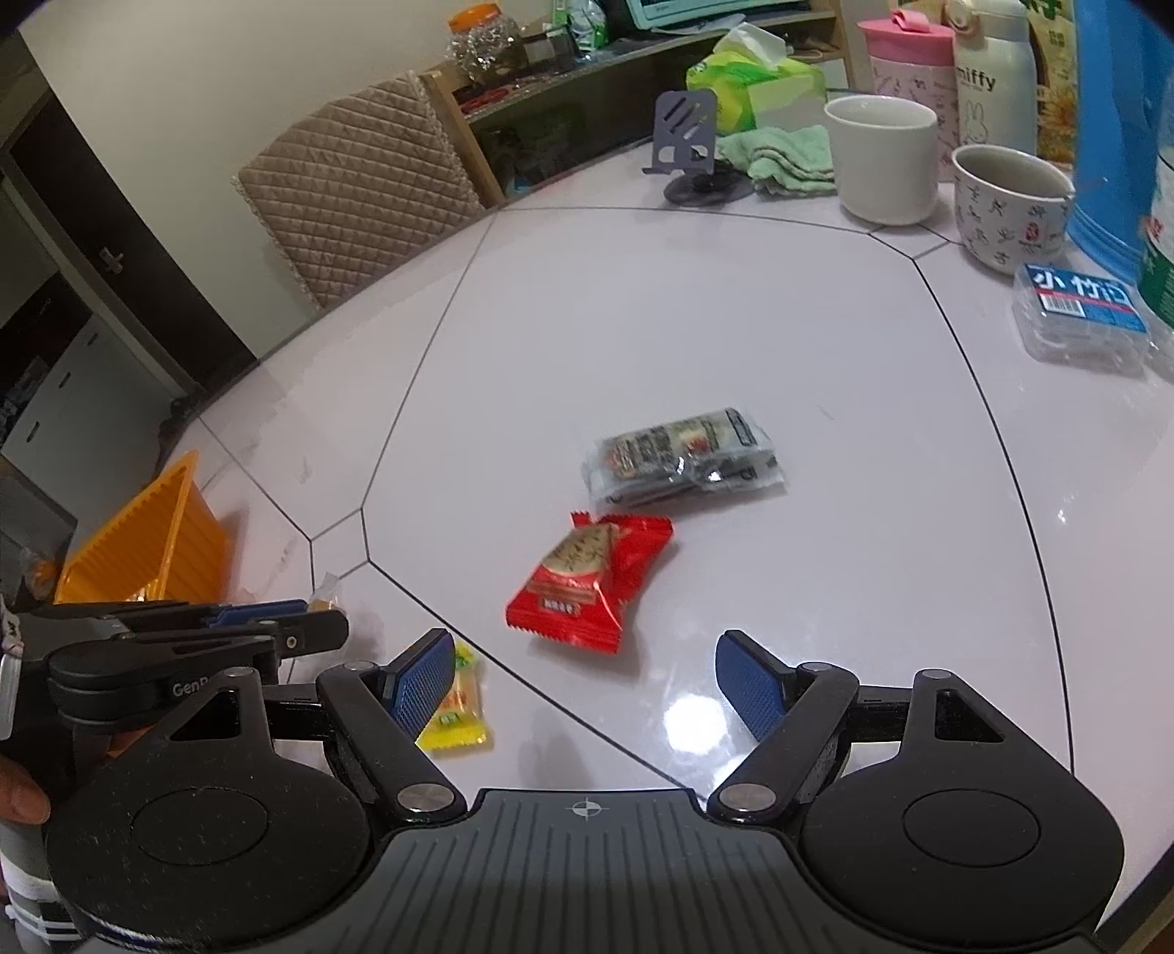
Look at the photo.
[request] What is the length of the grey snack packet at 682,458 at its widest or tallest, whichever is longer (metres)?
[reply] 0.086m.
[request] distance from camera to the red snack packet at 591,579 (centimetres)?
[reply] 21.1cm.
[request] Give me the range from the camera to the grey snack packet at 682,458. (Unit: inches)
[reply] 9.3in.
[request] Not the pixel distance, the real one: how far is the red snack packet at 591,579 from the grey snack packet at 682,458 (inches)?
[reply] 2.7in.
